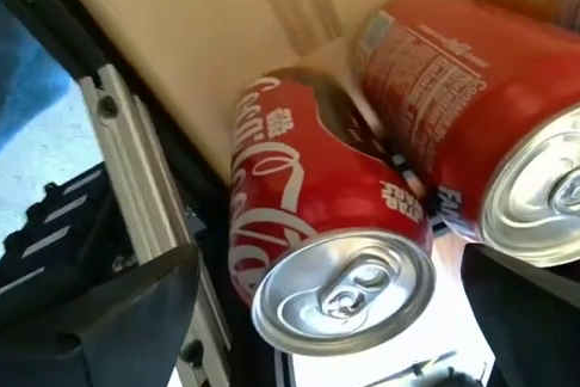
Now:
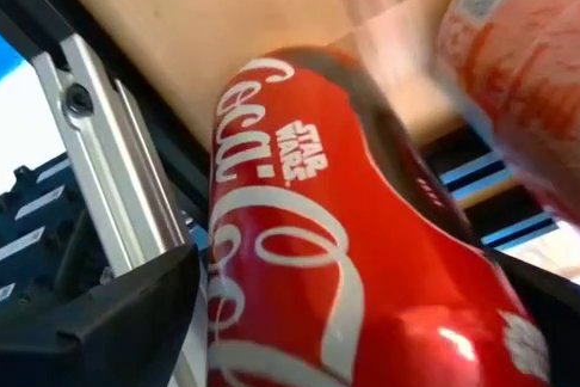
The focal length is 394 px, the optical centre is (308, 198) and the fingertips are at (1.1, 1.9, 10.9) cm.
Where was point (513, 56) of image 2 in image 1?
[382, 70]
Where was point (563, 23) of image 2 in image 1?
[403, 49]
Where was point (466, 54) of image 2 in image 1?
[364, 69]
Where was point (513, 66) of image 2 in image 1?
[382, 75]
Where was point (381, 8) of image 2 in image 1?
[322, 46]
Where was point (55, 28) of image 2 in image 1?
[95, 60]
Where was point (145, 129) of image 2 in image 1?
[154, 132]
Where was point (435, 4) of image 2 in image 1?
[352, 41]
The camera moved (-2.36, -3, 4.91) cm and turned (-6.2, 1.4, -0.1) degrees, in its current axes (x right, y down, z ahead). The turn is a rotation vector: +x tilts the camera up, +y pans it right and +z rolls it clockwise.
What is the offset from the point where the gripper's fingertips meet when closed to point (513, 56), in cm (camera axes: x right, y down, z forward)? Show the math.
Same point in image 1: (382, 70)
Lens distortion: small
With the camera's turn undone = (382, 70) rotated by (6.2, -1.4, 0.1) degrees = (375, 22)
Disparity in x = 375 − 513 = -138 px
Pixels from centre = 375 − 308 = 67 px
Depth = (focal length × move right − pixels from centre × move ahead) / disparity = (394 × (-2.36) − 67 × 4.91) / (-138) = (-929.84 − 328.97) / (-138) = -1258.81 / (-138) = 9.1 cm
Right of the camera = (x − centre x) × depth / focal length = (513 − 308) × 9.1 / 394 = 4.7 cm
Down from the camera = (y − centre y) × depth / focal length = (56 − 198) × 9.1 / 394 = -3.3 cm
Offset = (right, down, depth) − fingertips = (4.7, -3.3, 9.1) − (1.1, 1.9, 10.9) = (3.6, -5.2, -1.8) cm
Between the fingers? no
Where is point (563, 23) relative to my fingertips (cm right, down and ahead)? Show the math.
Same point in image 1: (403, 49)
Lens distortion: small
With the camera's turn undone = (403, 49) rotated by (6.2, -1.4, 0.1) degrees = (398, -1)
Disparity in x = 398 − 563 = -165 px
Pixels from centre = 398 − 308 = 90 px
Depth = (focal length × move right − pixels from centre × move ahead) / disparity = (394 × (-2.36) − 90 × 4.91) / (-165) = (-929.84 − 441.9) / (-165) = -1371.74 / (-165) = 8.3 cm
Right of the camera = (x − centre x) × depth / focal length = (563 − 308) × 8.3 / 394 = 5.4 cm
Down from the camera = (y − centre y) × depth / focal length = (23 − 198) × 8.3 / 394 = -3.7 cm
Offset = (right, down, depth) − fingertips = (5.4, -3.7, 8.3) − (1.1, 1.9, 10.9) = (4.3, -5.6, -2.6) cm
Between the fingers? no
